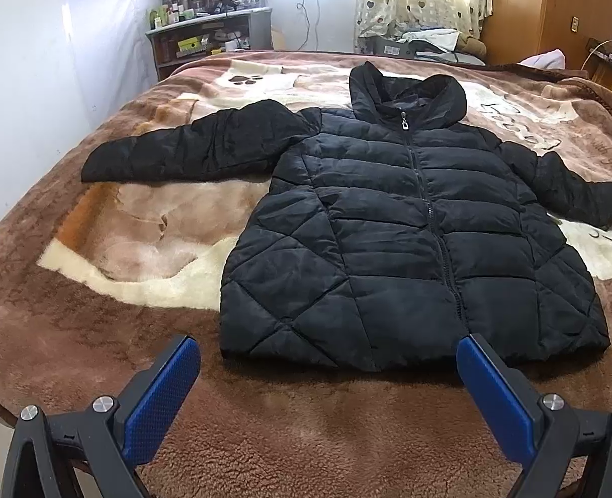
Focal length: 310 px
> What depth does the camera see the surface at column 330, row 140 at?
approximately 20.5 inches
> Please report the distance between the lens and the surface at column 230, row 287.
approximately 12.8 inches
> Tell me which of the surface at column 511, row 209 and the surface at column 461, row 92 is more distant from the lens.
the surface at column 461, row 92
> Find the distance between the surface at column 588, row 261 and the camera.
approximately 14.2 inches
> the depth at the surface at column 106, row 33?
approximately 43.7 inches
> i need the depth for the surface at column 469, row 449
approximately 8.1 inches
